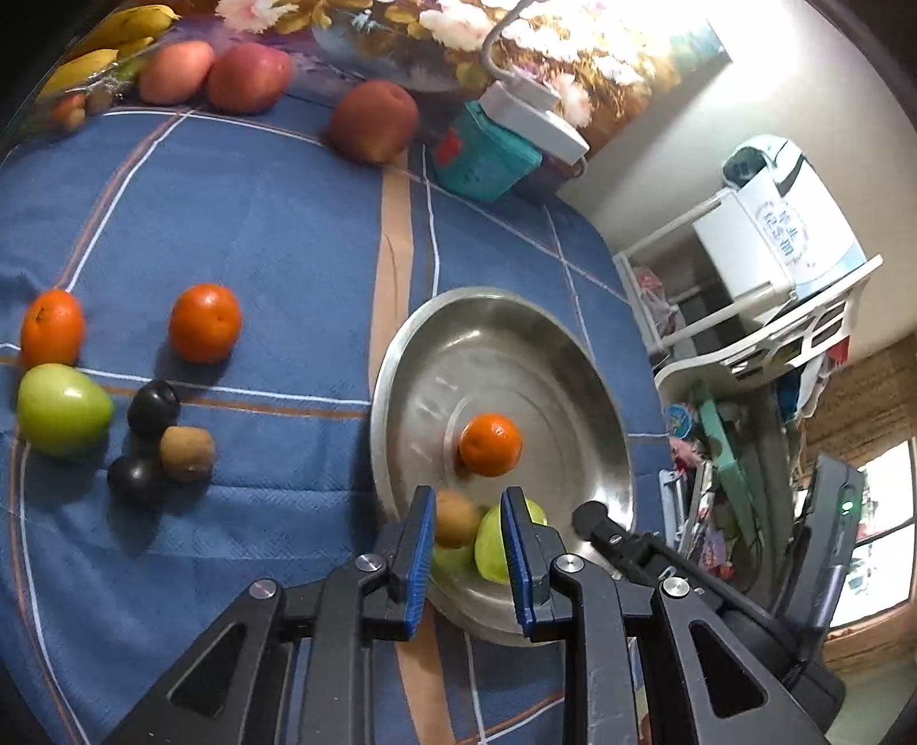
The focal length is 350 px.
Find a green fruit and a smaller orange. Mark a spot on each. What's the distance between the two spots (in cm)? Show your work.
Green fruit: at (488, 544), depth ≈ 17.6 cm
Smaller orange: at (492, 440), depth ≈ 19.4 cm
Gap across the image ≈ 5.4 cm
Depth gap = 19.4 − 17.6 = 1.8 cm
Straight-line distance = √(gap across the image² + depth gap²) = √(5.4² + 1.8²) = 5.7 cm
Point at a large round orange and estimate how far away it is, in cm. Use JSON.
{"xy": [205, 324], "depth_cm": 11.9}
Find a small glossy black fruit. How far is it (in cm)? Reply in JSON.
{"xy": [160, 402], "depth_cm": 10.3}
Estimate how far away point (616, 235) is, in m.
0.58
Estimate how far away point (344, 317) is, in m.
0.19
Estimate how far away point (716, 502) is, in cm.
49.9
